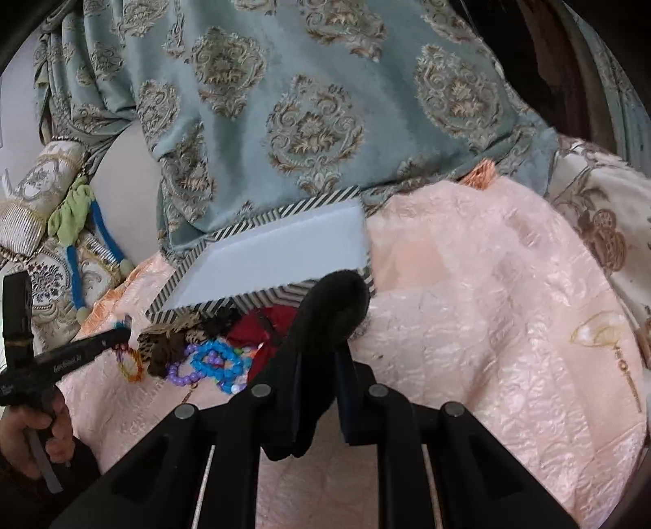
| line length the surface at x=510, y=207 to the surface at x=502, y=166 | 19.0 cm |
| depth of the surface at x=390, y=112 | 34.5 cm |
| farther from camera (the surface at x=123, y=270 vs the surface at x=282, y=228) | the surface at x=123, y=270 |
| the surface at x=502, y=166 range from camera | 33.7 cm |
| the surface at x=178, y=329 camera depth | 27.4 cm |
